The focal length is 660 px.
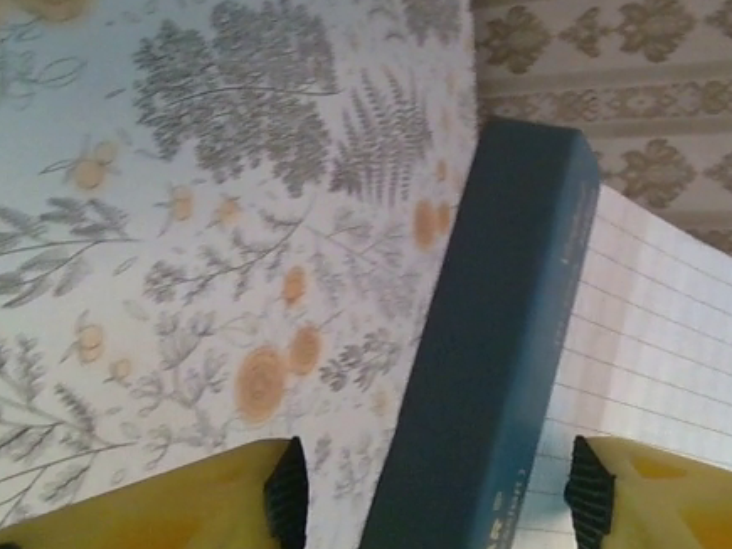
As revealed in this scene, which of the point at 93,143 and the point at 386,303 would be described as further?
the point at 386,303

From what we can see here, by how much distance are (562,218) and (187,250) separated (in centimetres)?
23.7

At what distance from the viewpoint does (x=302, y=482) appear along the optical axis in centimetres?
9.5

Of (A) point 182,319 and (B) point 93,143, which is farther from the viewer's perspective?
(A) point 182,319

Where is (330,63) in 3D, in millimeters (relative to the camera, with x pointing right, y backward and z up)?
(-21, -387, 126)

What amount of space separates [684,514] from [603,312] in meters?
0.033

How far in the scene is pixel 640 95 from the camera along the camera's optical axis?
23.69 inches

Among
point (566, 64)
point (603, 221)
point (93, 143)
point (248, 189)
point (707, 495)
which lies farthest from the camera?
point (566, 64)

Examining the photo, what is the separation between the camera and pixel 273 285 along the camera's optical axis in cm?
35.0

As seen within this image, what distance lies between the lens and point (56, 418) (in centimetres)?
24.4

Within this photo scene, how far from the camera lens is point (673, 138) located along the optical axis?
0.596 m

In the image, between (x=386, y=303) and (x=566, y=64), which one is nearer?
(x=386, y=303)

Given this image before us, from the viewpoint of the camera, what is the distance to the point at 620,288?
9.6cm

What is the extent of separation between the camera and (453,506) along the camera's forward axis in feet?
0.255

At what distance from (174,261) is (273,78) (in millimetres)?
115

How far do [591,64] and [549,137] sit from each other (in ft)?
1.977

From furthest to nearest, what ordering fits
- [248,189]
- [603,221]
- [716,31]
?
[716,31] > [248,189] > [603,221]

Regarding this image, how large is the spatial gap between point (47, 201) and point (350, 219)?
206 mm

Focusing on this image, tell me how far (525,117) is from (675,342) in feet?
1.949

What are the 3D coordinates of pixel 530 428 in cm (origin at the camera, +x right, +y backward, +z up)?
(2.1, -8.5, -2.0)

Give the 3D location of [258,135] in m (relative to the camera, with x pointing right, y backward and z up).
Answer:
(-0.054, -0.332, 0.070)

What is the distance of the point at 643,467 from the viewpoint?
79 mm

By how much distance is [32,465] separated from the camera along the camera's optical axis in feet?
0.779
